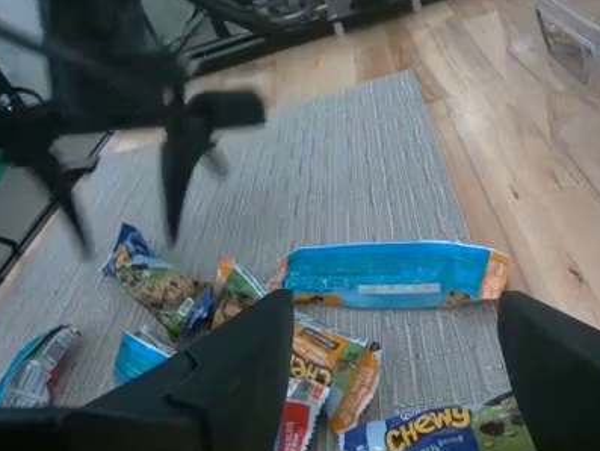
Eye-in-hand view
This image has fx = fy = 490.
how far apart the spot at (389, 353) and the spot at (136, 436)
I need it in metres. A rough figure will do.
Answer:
0.21
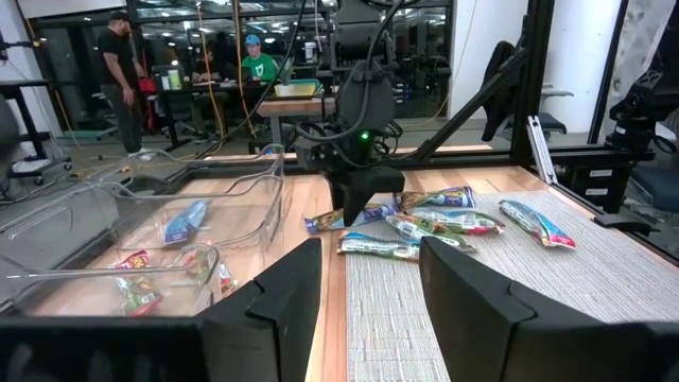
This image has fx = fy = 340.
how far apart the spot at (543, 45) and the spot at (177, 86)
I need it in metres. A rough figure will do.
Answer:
3.53
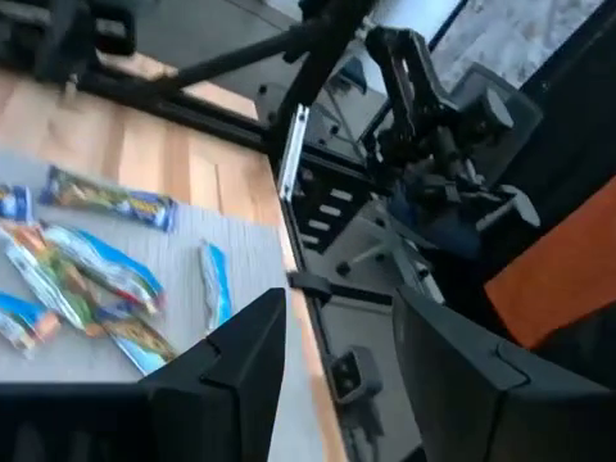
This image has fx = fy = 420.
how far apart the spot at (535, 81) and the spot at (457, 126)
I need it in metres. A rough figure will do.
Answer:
1.39
